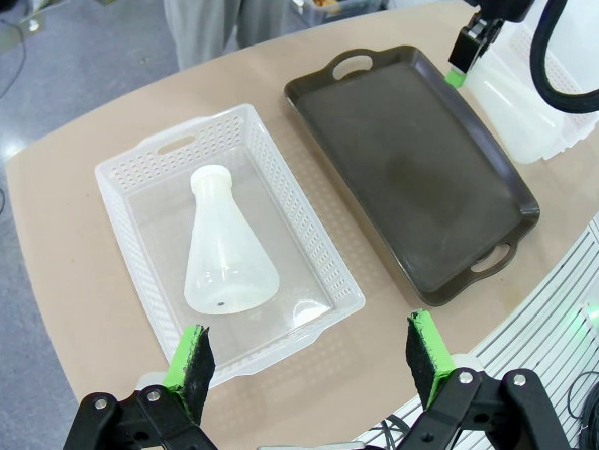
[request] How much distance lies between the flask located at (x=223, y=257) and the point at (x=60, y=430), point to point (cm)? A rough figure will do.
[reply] 130 cm.
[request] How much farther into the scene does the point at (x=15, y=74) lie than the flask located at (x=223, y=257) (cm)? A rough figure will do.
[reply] 113 cm.
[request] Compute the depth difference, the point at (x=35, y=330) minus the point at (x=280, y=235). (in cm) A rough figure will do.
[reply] 66 cm.
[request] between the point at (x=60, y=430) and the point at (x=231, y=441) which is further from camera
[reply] The point at (x=60, y=430).
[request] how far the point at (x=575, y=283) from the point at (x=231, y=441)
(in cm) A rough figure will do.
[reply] 79 cm.
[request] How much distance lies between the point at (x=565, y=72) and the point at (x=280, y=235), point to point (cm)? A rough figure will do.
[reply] 71 cm.
